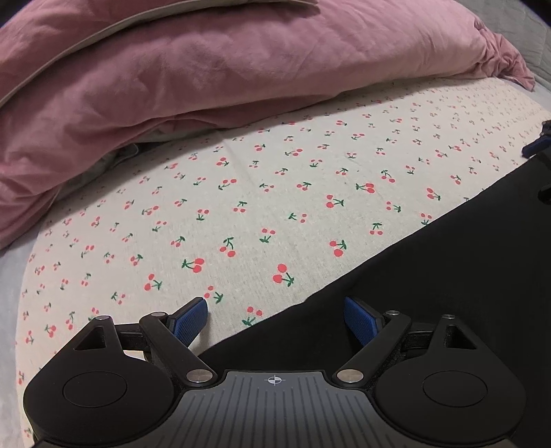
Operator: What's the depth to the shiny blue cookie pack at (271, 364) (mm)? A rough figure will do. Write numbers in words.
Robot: Not visible.
Operator: Which is closest to the camera between pixel (426, 231) and pixel (127, 155)?
Robot: Pixel (426, 231).
Operator: Quick one: depth of the pink duvet at (206, 69) (mm)? A rough figure will do. Write numbers in words.
Robot: Two hundred thirty-three millimetres.
Operator: Locate the cherry-print bedsheet with one point.
Robot: (240, 206)
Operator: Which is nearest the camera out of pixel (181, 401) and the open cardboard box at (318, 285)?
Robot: Not in frame.
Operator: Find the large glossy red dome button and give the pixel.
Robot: Can't see any large glossy red dome button.
